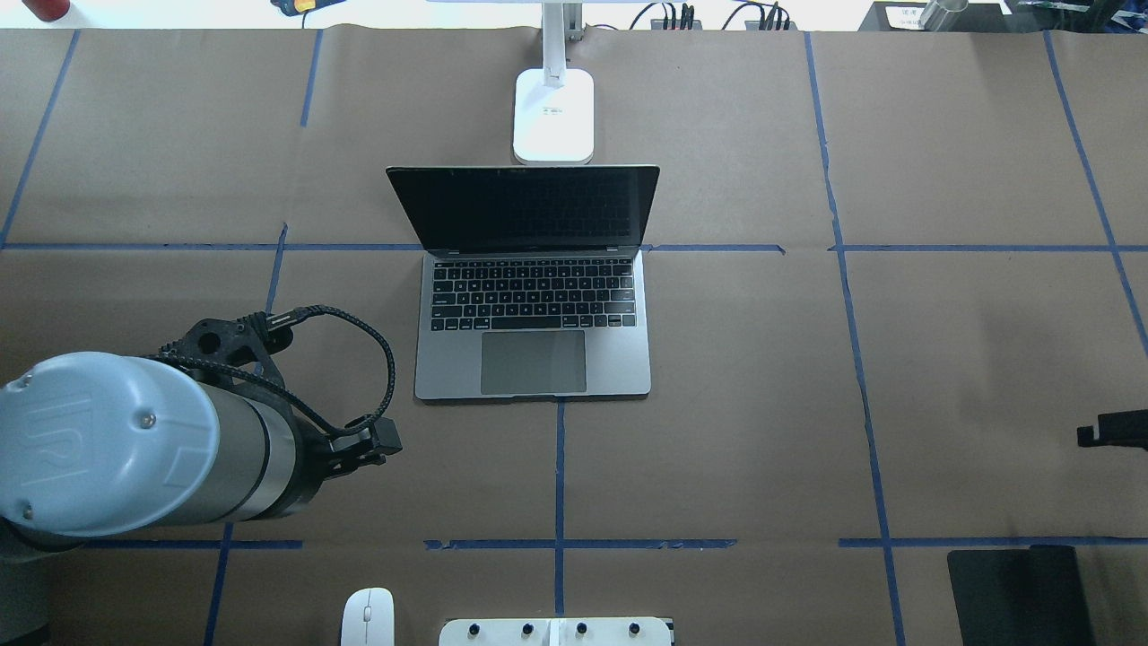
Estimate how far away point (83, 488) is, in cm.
24.6
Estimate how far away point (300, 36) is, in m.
1.030
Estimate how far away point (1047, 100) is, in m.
0.994
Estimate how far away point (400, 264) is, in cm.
88.7
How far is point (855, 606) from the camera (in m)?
0.734
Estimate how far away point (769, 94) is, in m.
0.996
